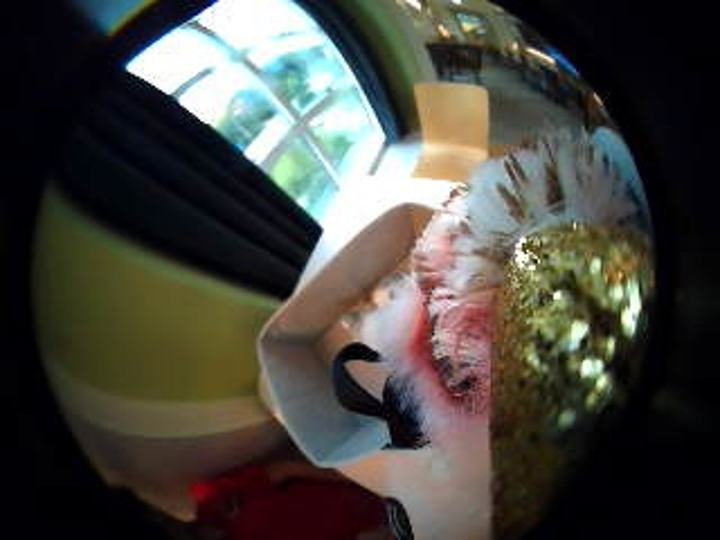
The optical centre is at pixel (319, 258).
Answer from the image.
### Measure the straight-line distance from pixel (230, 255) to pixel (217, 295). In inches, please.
roughly 5.6 inches

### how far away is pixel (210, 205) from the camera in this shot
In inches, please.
roughly 16.9 inches

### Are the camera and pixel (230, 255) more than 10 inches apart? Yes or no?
yes

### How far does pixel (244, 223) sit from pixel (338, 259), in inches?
roughly 14.4 inches

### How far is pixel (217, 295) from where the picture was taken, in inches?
roughly 15.2 inches

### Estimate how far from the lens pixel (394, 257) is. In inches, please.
roughly 13.1 inches

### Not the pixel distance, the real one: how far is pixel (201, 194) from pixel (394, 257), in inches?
roughly 20.1 inches

